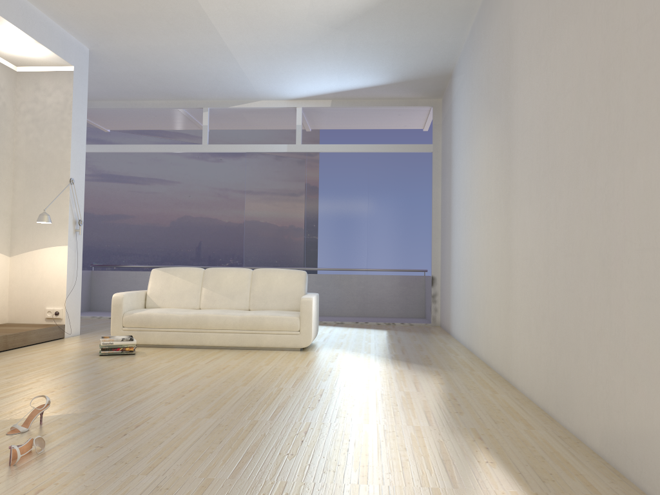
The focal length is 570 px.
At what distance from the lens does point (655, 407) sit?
214 cm

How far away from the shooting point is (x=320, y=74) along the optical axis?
8.00 metres

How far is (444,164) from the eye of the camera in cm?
860

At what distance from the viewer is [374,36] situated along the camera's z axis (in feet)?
21.9

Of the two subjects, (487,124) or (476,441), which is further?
(487,124)

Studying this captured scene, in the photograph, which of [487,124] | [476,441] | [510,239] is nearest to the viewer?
[476,441]

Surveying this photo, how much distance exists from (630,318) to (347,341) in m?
4.67

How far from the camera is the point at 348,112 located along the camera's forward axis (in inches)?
378

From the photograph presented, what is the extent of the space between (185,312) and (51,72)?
3.38 metres

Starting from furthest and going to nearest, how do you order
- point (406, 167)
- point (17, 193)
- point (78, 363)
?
point (406, 167)
point (17, 193)
point (78, 363)

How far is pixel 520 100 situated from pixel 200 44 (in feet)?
14.3

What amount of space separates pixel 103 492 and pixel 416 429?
1.60 meters

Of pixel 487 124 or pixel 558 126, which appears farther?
pixel 487 124

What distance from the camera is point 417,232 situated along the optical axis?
903 centimetres

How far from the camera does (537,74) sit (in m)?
3.74

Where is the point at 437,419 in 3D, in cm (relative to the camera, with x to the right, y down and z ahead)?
(61, 99, 327)

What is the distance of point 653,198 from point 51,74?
6.80 metres

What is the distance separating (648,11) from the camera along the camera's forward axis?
2237mm

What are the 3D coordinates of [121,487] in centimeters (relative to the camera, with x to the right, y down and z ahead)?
(-80, 92, 219)

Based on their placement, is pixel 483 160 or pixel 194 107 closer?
pixel 483 160

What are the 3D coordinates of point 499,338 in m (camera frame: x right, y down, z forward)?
(1.41, 0.76, 4.78)

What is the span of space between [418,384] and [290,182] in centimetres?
550

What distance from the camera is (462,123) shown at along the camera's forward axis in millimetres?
6899
